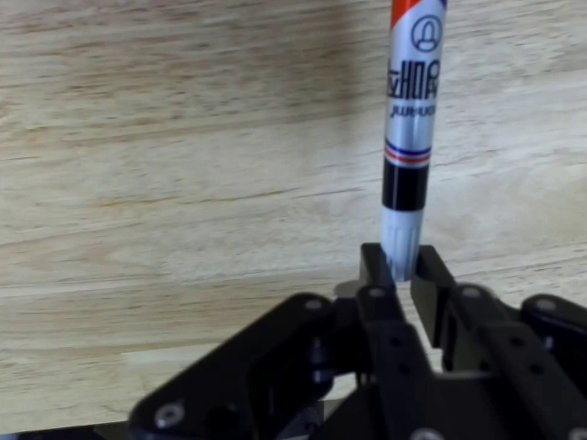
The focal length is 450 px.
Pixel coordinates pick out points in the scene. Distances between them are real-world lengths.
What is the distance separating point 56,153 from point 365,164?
15.9cm

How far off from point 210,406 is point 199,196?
0.172 meters

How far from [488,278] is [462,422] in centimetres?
21.2

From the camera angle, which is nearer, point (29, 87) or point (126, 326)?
point (29, 87)

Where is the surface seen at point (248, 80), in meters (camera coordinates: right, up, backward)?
(-0.021, 0.066, -0.216)

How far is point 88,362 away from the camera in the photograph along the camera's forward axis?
31.6cm

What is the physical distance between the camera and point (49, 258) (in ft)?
0.888

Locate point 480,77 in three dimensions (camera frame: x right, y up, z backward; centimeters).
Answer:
(9.0, 6.9, -21.2)

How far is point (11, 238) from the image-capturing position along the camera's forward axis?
0.264m

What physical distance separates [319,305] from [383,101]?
13.3cm

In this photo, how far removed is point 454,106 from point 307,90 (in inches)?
2.90

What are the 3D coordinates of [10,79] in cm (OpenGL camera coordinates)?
(-13.2, 6.6, -21.9)

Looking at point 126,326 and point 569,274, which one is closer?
point 569,274

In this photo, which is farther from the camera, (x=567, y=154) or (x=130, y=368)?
(x=130, y=368)

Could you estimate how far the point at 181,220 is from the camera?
0.256 meters

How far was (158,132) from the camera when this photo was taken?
23.0 cm

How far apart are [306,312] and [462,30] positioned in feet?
0.519

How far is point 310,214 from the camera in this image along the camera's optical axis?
0.253 m

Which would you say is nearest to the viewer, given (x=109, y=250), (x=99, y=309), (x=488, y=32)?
(x=488, y=32)

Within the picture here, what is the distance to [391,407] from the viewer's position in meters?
0.076

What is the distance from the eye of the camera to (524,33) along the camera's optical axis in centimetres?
20.1

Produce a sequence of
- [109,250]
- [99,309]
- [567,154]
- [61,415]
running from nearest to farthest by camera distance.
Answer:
1. [567,154]
2. [109,250]
3. [99,309]
4. [61,415]

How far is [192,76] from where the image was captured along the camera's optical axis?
21.5cm
